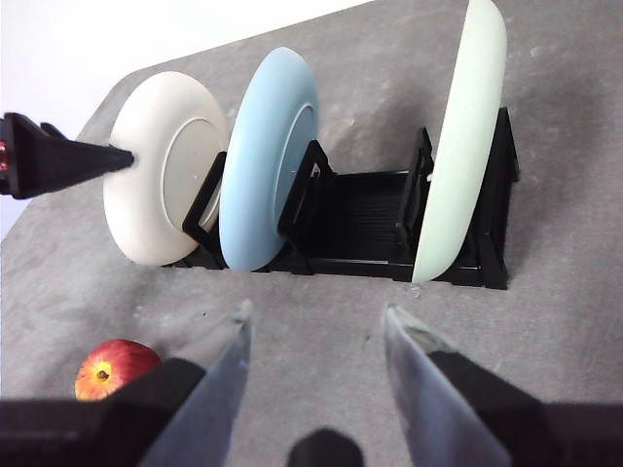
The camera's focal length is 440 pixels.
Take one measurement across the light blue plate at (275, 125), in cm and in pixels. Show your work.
True span ~ 18.0 cm
Edge pixels: (233, 268), (297, 55)
Apparent span = sqrt((297 - 233)**2 + (268 - 55)**2) = 222 px
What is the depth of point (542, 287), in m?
0.328
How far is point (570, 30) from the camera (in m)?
0.455
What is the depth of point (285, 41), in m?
0.724
